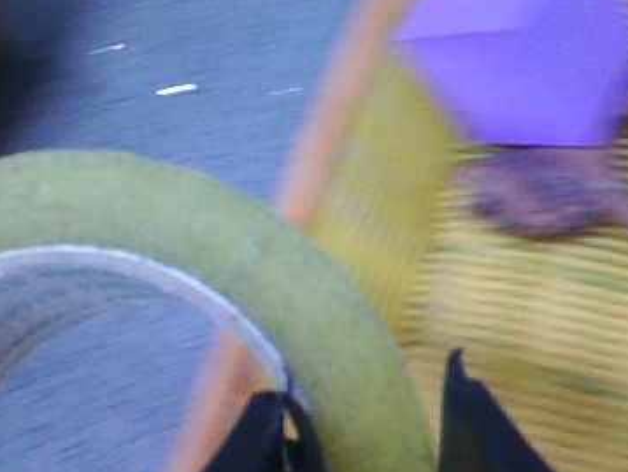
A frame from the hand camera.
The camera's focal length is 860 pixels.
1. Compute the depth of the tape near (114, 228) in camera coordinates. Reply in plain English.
The depth is 0.125 m.
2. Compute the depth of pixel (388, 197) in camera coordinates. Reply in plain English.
The camera is 0.333 m from pixel (388, 197).
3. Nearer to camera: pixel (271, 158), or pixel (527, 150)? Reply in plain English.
Pixel (527, 150), by the look of it.
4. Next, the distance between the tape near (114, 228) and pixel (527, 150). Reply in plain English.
Around 0.233 m, point to point.
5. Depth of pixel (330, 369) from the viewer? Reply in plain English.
Maybe 0.119 m.
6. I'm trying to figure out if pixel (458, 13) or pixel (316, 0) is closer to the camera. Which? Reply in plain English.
pixel (458, 13)
